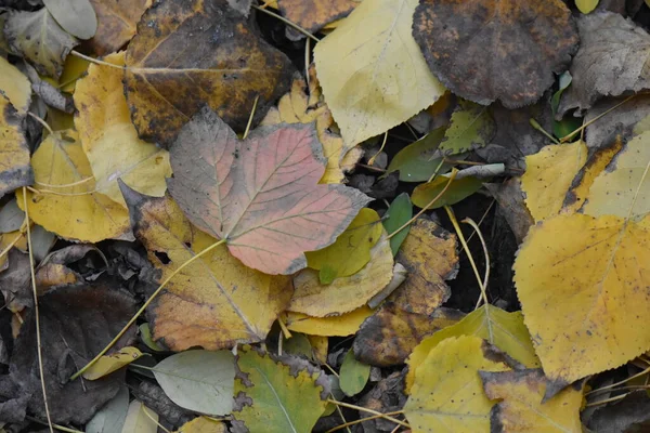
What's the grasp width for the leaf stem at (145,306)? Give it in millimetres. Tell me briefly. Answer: Just about 2 mm.
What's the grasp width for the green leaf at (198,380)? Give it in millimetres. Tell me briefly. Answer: Just about 23 mm.
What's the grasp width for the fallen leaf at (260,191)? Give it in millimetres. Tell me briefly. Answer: Just about 68 mm.
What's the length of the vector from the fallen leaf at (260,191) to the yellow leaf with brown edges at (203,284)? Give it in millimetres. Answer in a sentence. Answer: That's roughly 41 mm.
